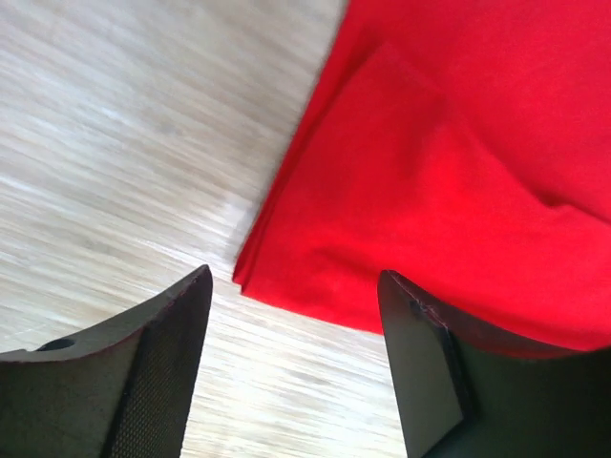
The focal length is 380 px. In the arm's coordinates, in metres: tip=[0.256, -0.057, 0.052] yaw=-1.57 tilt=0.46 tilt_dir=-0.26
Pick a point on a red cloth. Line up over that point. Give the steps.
Red cloth: pixel (449, 161)
Where the gripper would land: (288, 232)
Offset right in the image ≈ 0.078 m
Offset up in the image ≈ 0.034 m
Image right, in the arm's axes = (cos(yaw), sin(yaw)) = (cos(-1.57), sin(-1.57)) = (0.001, -1.000)
Image up, in the arm's axes = (-sin(yaw), cos(yaw)) = (1.000, 0.001)
Move = offset right × image right + offset up × image up = 0.078 × (0.001, -1.000) + 0.034 × (1.000, 0.001) = (0.034, -0.078) m
Goal = tip + move = (0.256, -0.057) + (0.034, -0.078) = (0.290, -0.135) m
Length of the move = √(0.034² + (-0.078)²) = 0.085 m
Lined up before moving (within 0.02 m)? 0.085 ≥ 0.02, so no
